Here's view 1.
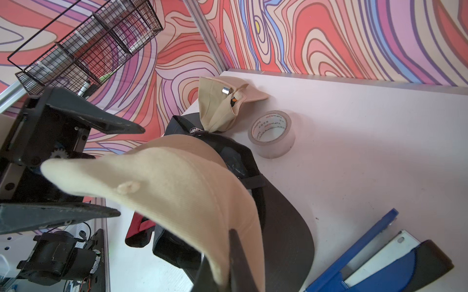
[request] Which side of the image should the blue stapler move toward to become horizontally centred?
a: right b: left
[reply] b
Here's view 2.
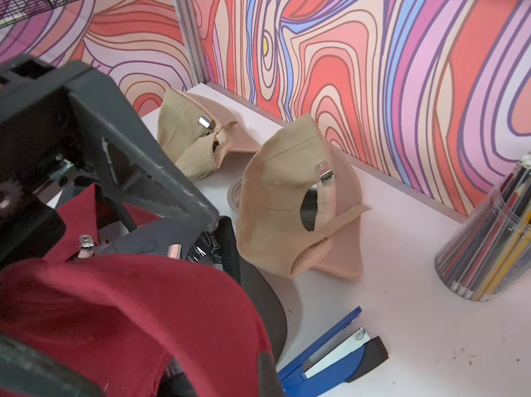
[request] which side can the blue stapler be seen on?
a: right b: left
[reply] a
